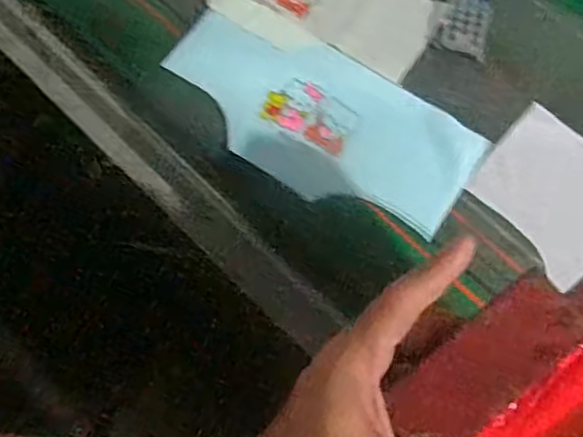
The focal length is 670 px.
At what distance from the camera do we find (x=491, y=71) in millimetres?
612

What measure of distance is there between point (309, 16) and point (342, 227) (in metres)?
0.212

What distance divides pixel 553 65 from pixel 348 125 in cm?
21.0

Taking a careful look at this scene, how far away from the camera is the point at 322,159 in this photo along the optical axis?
0.579 meters

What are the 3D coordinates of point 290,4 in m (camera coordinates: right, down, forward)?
(-0.001, -0.209, 0.632)

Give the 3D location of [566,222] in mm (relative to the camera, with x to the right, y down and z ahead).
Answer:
(231, 2, 558)

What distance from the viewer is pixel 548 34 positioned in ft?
2.058

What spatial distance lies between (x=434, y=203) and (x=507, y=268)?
0.261 ft

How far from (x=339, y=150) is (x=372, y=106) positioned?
5.3 cm

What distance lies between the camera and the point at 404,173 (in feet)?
1.883

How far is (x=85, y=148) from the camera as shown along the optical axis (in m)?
0.616

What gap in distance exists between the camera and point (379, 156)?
22.70 inches

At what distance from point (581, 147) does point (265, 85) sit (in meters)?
0.287

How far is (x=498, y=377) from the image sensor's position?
342mm

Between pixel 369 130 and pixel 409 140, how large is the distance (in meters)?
0.036

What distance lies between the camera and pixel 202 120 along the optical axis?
0.584 m

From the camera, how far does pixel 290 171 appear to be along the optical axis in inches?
22.66

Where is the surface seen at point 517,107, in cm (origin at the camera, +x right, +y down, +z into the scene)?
(20.8, -10.3, 60.1)
